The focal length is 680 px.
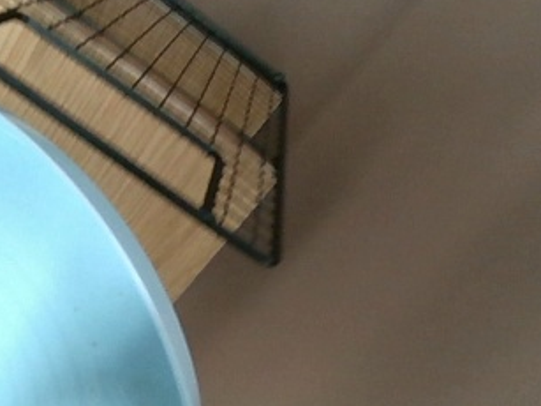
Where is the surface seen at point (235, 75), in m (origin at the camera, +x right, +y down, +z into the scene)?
(-0.022, -0.079, 0.422)

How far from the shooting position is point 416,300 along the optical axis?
1.696 ft

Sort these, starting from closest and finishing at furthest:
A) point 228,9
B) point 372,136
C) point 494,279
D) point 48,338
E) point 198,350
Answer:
point 48,338 → point 228,9 → point 372,136 → point 494,279 → point 198,350

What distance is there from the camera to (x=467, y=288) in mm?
511

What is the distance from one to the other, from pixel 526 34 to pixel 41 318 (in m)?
0.368

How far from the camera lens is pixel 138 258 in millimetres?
144

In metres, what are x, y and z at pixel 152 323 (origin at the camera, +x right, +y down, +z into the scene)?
(-0.027, 0.028, 0.156)

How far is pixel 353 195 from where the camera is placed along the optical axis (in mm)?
483

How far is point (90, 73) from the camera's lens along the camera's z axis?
28.2 centimetres

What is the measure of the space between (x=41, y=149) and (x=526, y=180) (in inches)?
15.74

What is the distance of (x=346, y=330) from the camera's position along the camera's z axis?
53.0cm

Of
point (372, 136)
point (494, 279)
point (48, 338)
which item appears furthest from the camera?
point (494, 279)

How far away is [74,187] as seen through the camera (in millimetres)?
142

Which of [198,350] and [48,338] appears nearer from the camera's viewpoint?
[48,338]

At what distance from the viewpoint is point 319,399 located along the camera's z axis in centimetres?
56.0

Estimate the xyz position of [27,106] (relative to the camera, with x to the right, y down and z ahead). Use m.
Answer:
(-0.108, -0.042, 0.298)

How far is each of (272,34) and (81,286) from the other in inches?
12.20

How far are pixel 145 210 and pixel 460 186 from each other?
9.68 inches

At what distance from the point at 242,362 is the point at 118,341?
0.396m

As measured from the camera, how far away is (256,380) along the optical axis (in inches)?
21.78

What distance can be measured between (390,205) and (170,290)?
20.2 cm

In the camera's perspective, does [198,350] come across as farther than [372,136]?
Yes

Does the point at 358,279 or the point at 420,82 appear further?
the point at 358,279
